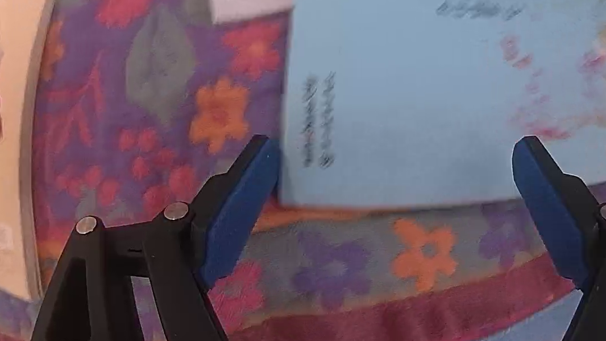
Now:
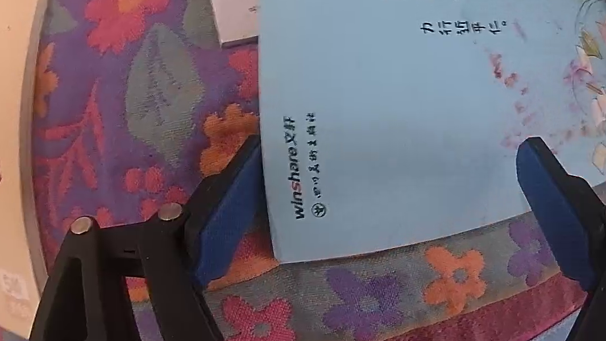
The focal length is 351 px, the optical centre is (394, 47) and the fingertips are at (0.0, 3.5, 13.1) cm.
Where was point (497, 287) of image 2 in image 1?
[468, 267]
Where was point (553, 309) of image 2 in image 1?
[529, 298]
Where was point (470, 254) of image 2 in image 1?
[441, 230]
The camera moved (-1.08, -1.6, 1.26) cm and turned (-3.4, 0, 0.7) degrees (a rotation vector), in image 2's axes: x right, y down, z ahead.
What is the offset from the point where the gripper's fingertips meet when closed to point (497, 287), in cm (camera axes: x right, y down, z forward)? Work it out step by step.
Match in image 1: (468, 267)
Lens distortion: too large to triangulate
Depth ~ 11.5 cm
Right of the camera ~ 4.2 cm
Down from the camera ~ 9.9 cm
Offset = (right, down, depth) - fingertips = (4.2, 9.9, 11.5) - (0.0, 3.5, 13.1) = (4.2, 6.4, -1.6) cm
Would closing now pinch that exact spot? no
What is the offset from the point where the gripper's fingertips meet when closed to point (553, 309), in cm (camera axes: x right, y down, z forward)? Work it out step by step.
Match in image 1: (529, 298)
Lens distortion: too large to triangulate
Depth ~ 11.5 cm
Right of the camera ~ 7.3 cm
Down from the camera ~ 12.1 cm
Offset = (right, down, depth) - fingertips = (7.3, 12.1, 11.5) - (0.0, 3.5, 13.1) = (7.3, 8.6, -1.6) cm
Would closing now pinch that exact spot? no
